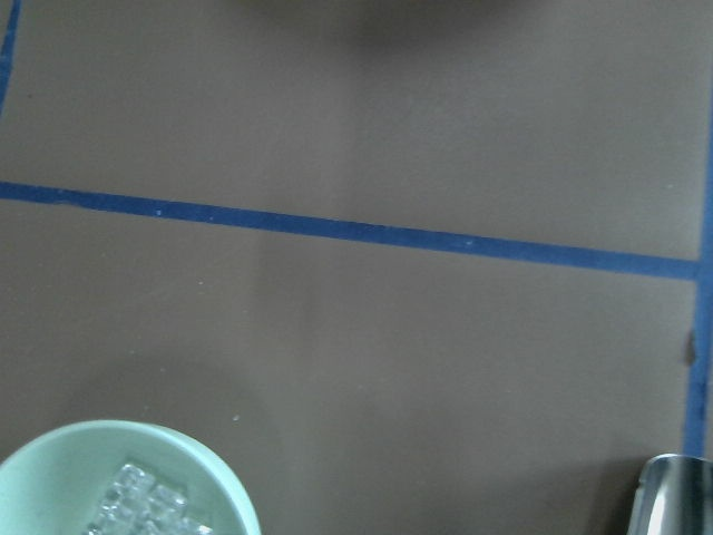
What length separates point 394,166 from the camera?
0.276 meters

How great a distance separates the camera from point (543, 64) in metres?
0.276

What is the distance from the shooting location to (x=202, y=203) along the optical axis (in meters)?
0.283

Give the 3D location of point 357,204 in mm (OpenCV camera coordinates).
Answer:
(0, -33, 275)

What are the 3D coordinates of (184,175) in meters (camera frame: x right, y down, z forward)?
(-0.096, -0.050, 0.286)

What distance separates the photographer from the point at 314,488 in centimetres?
26.0

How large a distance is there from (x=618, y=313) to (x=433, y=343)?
93 millimetres

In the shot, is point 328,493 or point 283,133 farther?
point 283,133

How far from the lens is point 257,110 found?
0.287 meters

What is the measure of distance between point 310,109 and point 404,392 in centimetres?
16.0

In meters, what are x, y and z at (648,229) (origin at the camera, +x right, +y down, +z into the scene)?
(0.147, -0.019, 0.260)

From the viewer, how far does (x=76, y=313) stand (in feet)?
0.926

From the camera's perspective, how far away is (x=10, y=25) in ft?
1.012

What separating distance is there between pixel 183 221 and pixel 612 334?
23.2 cm

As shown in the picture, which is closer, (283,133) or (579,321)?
(579,321)

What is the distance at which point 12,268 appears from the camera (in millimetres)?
289

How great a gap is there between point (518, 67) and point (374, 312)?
6.00 inches

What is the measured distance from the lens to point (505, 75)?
27.7cm

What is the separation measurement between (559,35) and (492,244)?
120mm

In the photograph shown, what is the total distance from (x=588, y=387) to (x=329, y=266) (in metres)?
0.143

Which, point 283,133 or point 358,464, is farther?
point 283,133
